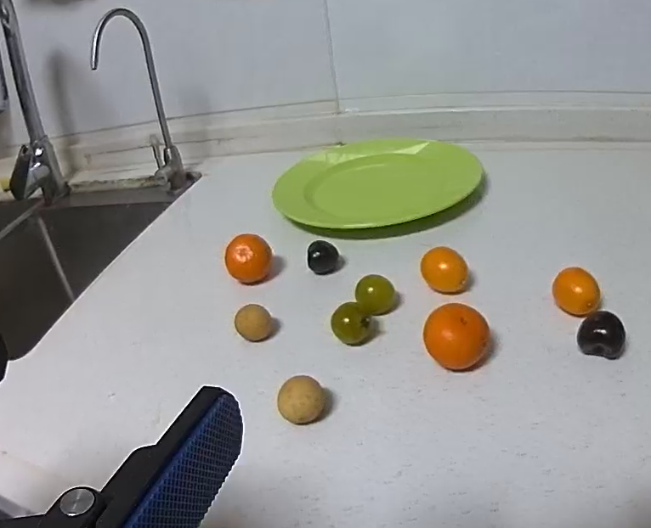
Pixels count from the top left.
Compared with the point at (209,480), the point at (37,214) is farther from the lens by 64.4 centimetres.
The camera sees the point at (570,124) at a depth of 57.8 centimetres.
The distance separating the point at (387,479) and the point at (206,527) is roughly 10.1 centimetres.
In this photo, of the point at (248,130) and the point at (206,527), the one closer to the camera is the point at (206,527).
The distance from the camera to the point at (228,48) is 67.6 centimetres.
